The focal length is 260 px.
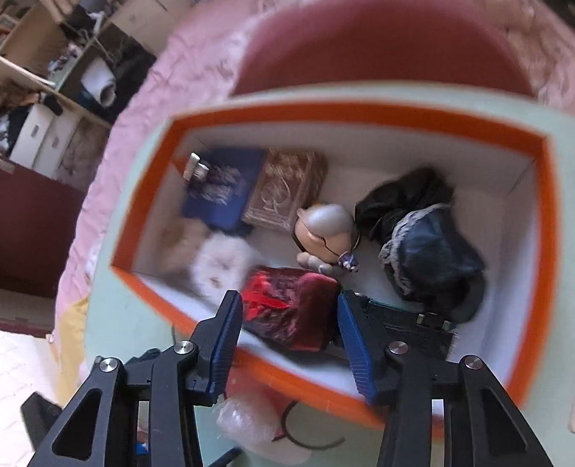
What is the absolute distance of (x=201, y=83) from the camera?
0.623 meters

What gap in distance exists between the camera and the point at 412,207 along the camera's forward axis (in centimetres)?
12.9

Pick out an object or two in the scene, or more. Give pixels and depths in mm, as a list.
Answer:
- small figurine (324, 231): 141 mm
- blue card (225, 188): 191 mm
- brown card box (288, 188): 171 mm
- dark red pouch (293, 307): 110 mm

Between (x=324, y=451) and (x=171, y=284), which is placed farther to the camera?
(x=171, y=284)

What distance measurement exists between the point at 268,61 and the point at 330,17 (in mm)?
79

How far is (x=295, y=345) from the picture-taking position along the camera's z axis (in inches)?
4.28

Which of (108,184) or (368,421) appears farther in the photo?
(108,184)

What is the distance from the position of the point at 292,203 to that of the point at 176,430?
0.143 metres

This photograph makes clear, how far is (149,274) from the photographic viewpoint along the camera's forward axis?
18.2cm

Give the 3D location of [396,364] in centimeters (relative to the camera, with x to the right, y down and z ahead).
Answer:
(3.4, 4.1, 6.9)

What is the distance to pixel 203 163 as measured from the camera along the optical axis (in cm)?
19.7

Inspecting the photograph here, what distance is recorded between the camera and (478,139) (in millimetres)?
96

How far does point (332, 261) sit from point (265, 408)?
113 millimetres

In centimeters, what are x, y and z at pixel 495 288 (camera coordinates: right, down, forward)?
(12.2, 3.3, 11.4)

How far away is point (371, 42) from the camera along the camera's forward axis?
0.554ft

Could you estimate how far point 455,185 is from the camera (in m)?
0.136

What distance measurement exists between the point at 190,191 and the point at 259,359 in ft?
0.493

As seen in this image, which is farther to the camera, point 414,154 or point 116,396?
point 414,154
